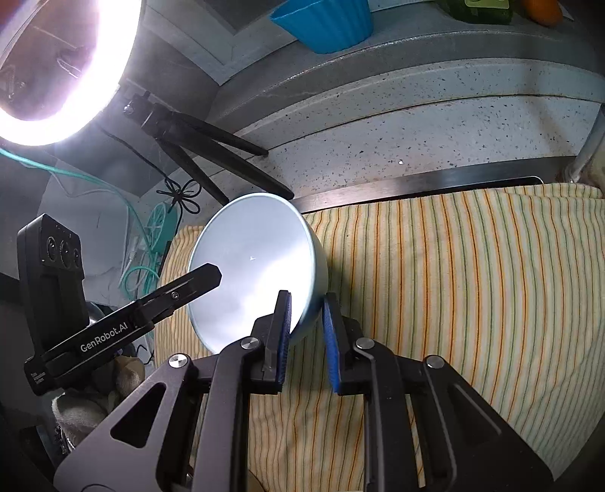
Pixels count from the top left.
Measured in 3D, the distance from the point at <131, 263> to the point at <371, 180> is 0.455 metres.
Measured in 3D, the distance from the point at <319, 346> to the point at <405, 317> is 0.066 metres.
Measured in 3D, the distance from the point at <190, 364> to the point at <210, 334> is 0.084 metres.
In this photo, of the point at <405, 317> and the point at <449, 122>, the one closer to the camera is the point at <405, 317>.
